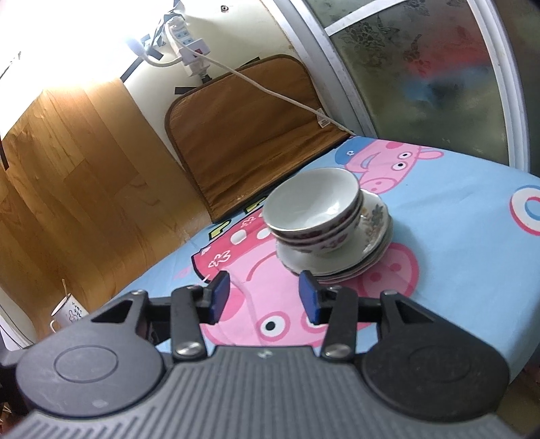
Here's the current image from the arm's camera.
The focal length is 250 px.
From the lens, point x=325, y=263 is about 216 mm away.
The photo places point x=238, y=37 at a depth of 516 mm.
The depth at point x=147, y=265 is 578 mm.
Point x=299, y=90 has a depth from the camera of 585 mm.
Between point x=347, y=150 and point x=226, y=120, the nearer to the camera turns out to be point x=347, y=150.
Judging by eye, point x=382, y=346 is 53 mm from the camera.
